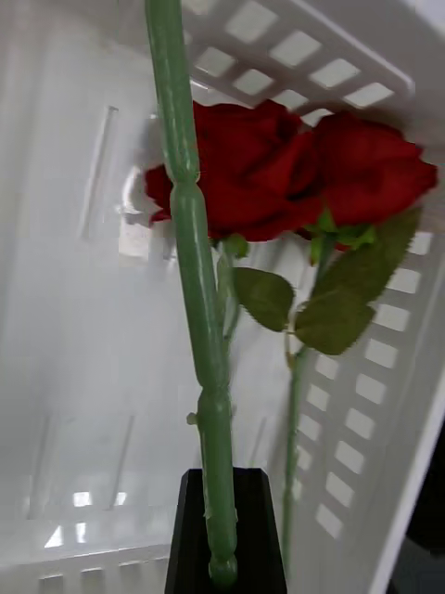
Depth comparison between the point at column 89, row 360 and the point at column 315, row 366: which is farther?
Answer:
The point at column 315, row 366.
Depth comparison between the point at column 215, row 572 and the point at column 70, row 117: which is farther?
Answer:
The point at column 70, row 117.
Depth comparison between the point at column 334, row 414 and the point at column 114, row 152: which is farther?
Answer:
The point at column 334, row 414.
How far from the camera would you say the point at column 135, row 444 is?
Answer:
Around 9.9 in.
